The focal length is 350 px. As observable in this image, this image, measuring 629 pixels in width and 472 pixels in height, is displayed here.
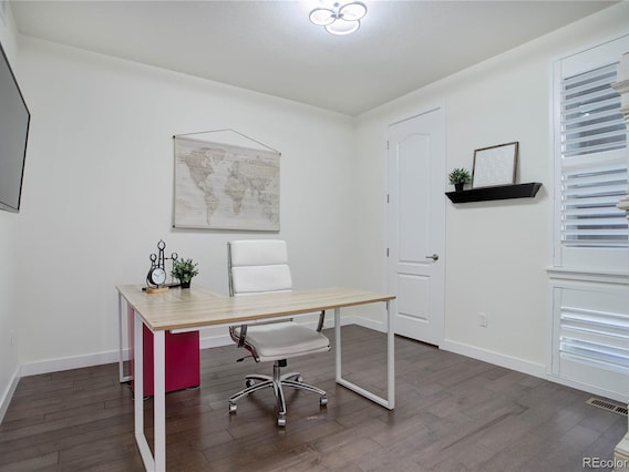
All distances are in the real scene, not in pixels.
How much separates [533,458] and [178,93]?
3997 mm

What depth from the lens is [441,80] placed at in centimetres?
379

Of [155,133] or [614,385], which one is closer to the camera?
[614,385]

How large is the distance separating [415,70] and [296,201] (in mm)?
1929

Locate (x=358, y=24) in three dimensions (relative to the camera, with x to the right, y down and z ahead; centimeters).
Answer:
(32, -154, 257)

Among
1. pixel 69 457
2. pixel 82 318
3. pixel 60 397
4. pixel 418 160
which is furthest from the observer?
pixel 418 160

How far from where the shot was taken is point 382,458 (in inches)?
72.4

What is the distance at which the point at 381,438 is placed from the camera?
6.64 feet

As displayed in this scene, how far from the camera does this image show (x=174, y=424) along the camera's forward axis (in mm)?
2110

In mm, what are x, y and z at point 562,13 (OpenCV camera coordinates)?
(1843, -1659, 2690)

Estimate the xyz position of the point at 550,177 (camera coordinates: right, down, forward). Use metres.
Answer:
(1.93, -0.48, 2.94)

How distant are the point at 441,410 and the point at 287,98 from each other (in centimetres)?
360

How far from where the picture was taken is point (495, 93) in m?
3.34

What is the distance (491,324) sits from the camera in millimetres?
3341

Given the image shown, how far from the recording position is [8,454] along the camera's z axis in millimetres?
1768

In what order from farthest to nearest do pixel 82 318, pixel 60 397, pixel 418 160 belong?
1. pixel 418 160
2. pixel 82 318
3. pixel 60 397

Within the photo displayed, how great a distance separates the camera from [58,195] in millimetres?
2929

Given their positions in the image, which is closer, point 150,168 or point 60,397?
point 60,397

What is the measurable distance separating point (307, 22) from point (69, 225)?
2.63 meters

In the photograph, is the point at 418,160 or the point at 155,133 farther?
the point at 418,160

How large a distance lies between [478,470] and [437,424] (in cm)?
42

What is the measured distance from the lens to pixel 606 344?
2.63 meters

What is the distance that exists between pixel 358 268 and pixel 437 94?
2.33 m
